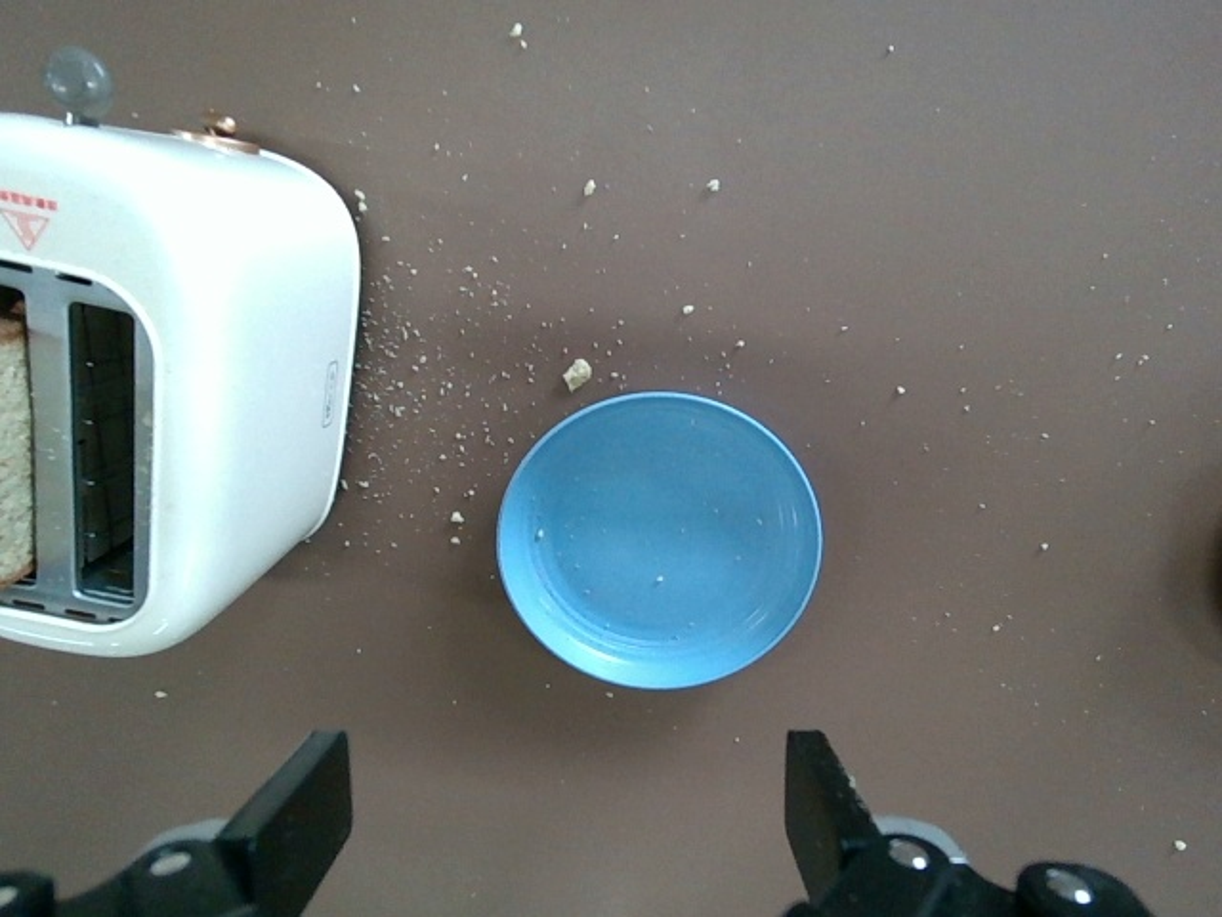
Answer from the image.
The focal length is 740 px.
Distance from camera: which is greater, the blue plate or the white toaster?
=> the blue plate
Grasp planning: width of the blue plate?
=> 196 millimetres
